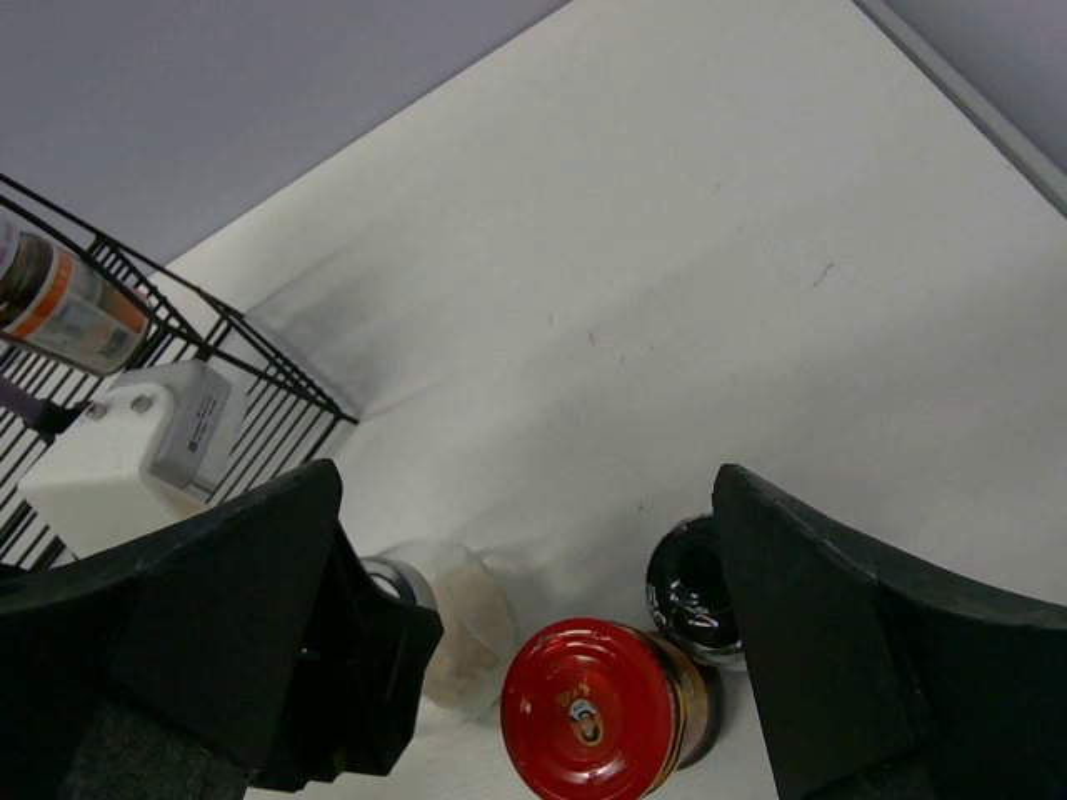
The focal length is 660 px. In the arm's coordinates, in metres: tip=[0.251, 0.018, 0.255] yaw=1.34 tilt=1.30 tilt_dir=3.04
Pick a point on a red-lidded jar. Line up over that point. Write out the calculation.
Red-lidded jar: at (609, 709)
Spot straight below the gripper: (676, 563)
Gap right in the image: about -0.022 m
Gap up in the image: about -0.054 m
Image right, in the arm's axes = (cos(yaw), sin(yaw)) = (cos(1.34), sin(1.34)) = (0.229, 0.973)
Image up, in the arm's axes = (-sin(yaw), cos(yaw)) = (-0.973, 0.229)
Move = gap right * image right + gap up * image up = -0.022 * (0.229, 0.973) + (-0.054) * (-0.973, 0.229) = (0.048, -0.034) m
Target = tip + move = (0.251, 0.018) + (0.048, -0.034) = (0.299, -0.016) m
Length of the move = sqrt(0.048^2 + (-0.034)^2) = 0.059 m
Lined up already (within 0.02 m)? 0.059 >= 0.02, so no
